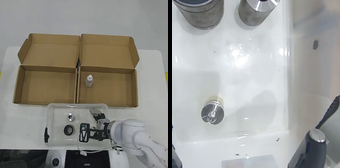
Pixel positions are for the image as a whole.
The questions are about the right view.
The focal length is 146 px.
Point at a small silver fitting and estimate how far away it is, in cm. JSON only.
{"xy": [212, 113], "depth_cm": 15.2}
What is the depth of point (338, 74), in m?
0.126
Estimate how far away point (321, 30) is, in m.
0.141
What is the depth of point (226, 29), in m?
0.190
